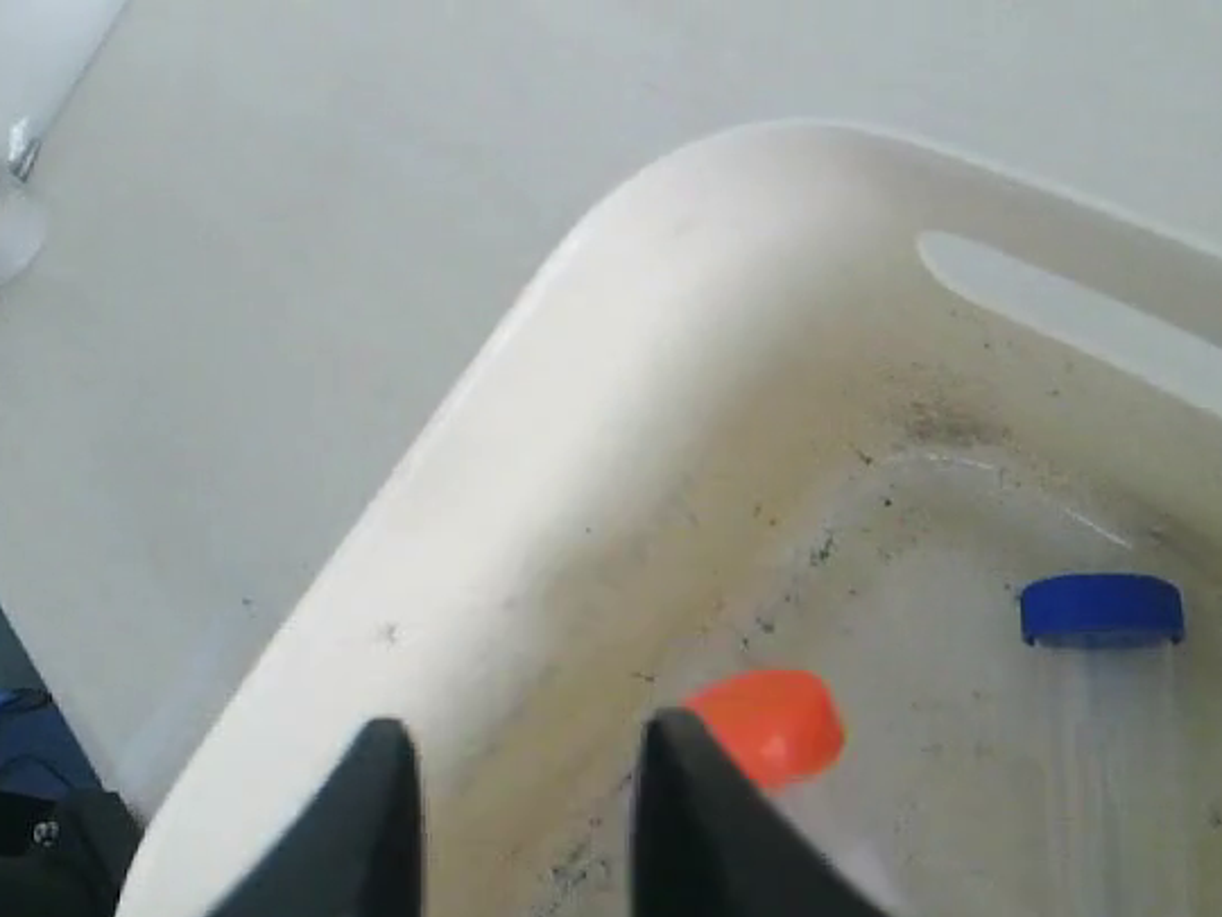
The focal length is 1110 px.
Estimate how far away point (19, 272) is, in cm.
64.3
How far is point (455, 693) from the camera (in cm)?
28.5
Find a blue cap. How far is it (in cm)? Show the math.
Pixel: (1098, 607)
Edge pixels: (1102, 573), (1102, 648)
Apparent size = 648 - 573 = 75 px
True size ≈ 1.9 cm
Depth = focal length * true size / apparent size = 1110 * 1.9 / 75 = 28.1 cm
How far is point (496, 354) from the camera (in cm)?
24.2
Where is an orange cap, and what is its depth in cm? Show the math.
Pixel: (770, 725)
Edge pixels: (746, 670), (789, 782)
Apparent size = sqrt((789 - 746)^2 + (782 - 670)^2) = 120 px
True size ≈ 3.3 cm
Depth = focal length * true size / apparent size = 1110 * 3.3 / 120 = 30.5 cm
